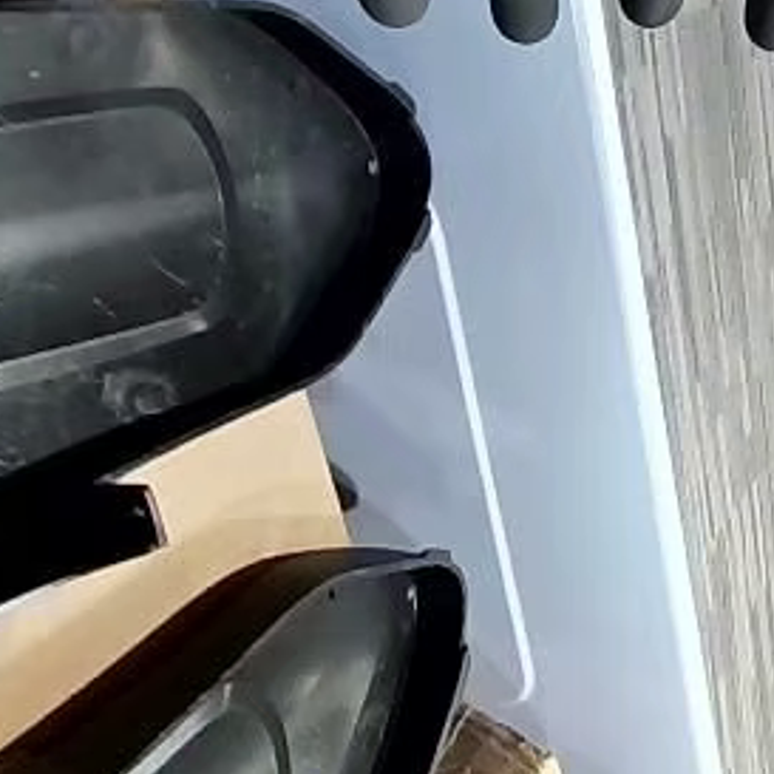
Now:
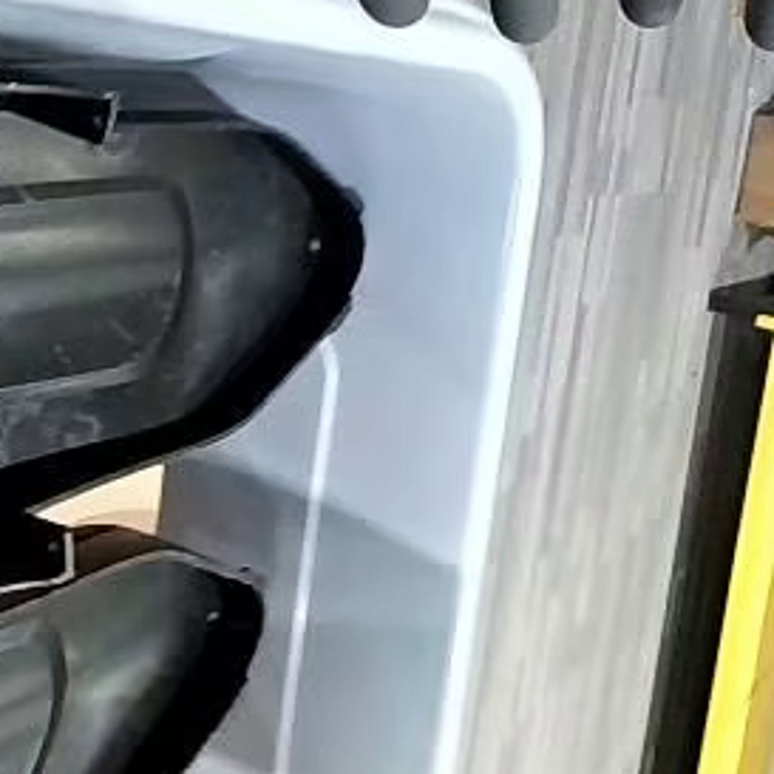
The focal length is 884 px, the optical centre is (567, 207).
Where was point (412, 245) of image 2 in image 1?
[475, 83]
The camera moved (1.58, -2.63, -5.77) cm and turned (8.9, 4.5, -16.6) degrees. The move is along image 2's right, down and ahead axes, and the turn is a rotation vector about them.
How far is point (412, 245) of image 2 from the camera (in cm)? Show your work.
In image 1: (475, 83)
Lens distortion: small
Without the rotation = (475, 83) rotated by (-8.9, -4.5, 16.6) degrees = (426, 188)
Shift in y = 188 - 245 = -57 px
Pixels from centre = 188 - 207 = -19 px
Depth = (focal length · move down - pixels from centre · move ahead) / shift = (884 · (-2.63) - (-19) · (-5.77)) / (-57) = (-2324.92 - 109.63) / (-57) = -2434.55 / (-57) = 42.7 cm
